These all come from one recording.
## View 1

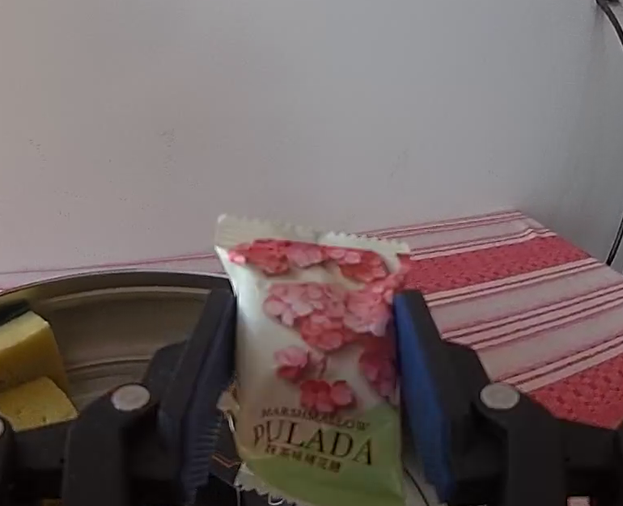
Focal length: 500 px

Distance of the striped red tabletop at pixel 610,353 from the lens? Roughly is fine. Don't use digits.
twenty-nine centimetres
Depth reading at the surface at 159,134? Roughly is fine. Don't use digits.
thirty-seven centimetres
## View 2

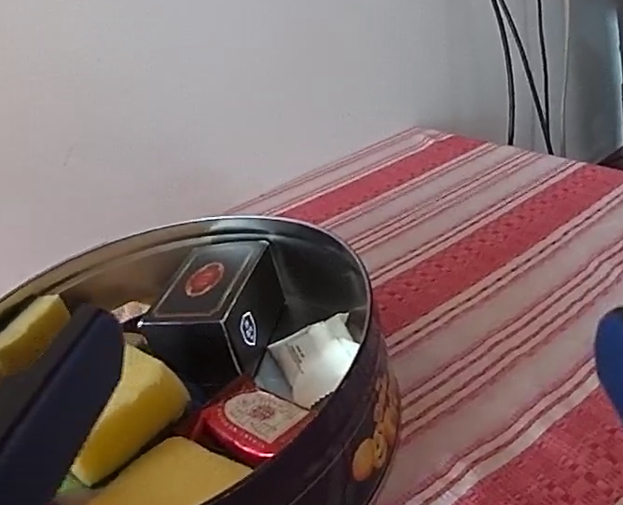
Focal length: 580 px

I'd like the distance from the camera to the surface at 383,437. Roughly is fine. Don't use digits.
twenty-five centimetres
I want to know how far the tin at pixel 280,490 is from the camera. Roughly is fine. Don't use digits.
nineteen centimetres
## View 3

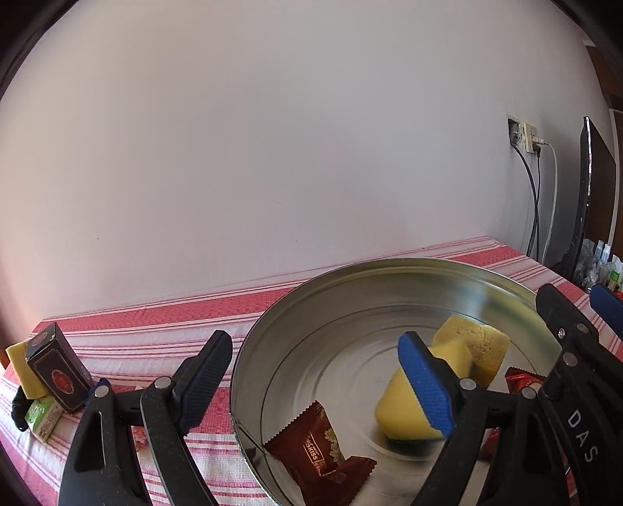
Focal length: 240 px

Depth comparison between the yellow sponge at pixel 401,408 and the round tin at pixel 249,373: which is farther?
the round tin
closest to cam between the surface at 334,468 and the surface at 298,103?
the surface at 334,468
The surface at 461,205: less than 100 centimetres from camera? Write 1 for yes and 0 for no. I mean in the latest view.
1
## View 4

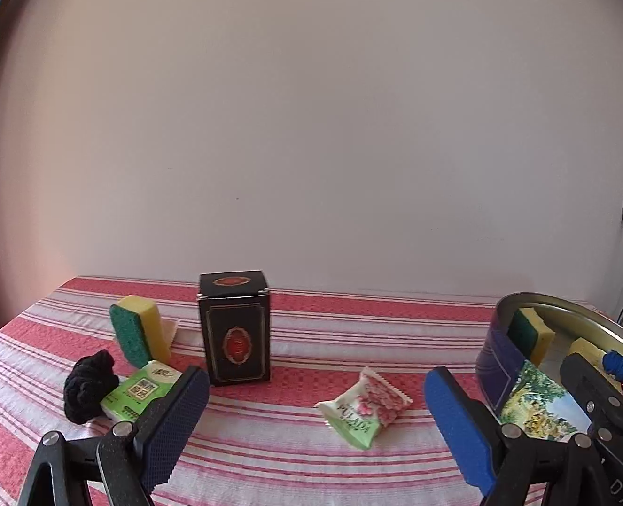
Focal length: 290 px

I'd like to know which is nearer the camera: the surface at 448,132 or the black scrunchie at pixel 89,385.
the black scrunchie at pixel 89,385
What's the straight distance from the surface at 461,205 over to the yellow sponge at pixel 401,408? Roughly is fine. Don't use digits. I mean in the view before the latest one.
forty-five centimetres
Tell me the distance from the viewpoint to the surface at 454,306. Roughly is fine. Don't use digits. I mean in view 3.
twenty-four centimetres
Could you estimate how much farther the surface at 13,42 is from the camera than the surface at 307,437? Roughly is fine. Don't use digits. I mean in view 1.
nineteen centimetres
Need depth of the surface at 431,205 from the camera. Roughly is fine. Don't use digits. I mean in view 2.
forty-seven centimetres
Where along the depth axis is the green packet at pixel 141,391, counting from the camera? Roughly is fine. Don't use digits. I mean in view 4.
seventeen centimetres
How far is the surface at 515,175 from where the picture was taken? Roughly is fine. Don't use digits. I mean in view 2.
forty-eight centimetres
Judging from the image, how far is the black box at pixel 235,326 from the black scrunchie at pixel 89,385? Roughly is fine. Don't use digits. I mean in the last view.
thirteen centimetres
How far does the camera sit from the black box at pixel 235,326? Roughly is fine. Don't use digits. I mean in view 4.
twenty centimetres
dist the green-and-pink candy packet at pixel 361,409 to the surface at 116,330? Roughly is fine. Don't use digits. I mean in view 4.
twenty-three centimetres
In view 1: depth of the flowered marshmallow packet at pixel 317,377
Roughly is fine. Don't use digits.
eleven centimetres
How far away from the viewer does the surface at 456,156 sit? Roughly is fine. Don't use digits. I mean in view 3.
thirty-seven centimetres
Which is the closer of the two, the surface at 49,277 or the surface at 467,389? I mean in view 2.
the surface at 467,389
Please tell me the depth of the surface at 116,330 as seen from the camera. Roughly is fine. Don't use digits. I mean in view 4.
twenty-two centimetres
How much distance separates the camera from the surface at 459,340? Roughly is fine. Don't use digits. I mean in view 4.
thirty-two centimetres
